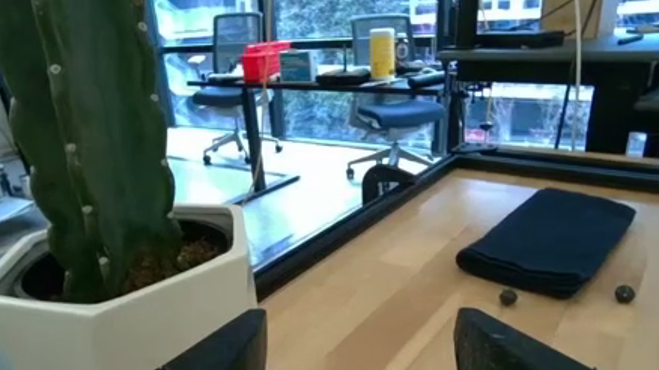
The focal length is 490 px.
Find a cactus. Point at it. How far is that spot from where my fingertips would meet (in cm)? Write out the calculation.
Where the fingertips would meet: at (365, 333), depth ≈ 11.0 cm
Cactus: at (69, 32), depth ≈ 19.6 cm
Ahead = object depth - fingertip depth = 19.6 - 11.0 = 8.6 cm
Right of the fingertips ≈ -11.2 cm
Down from the fingertips ≈ -10.7 cm
Straight-line distance = sqrt(ahead^2 + right^2 + down^2) = sqrt(8.6^2 + (-11.2)^2 + (-10.7)^2) = 17.7 cm
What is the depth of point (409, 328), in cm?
41.1
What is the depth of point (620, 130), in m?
0.924
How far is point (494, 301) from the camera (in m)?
0.442
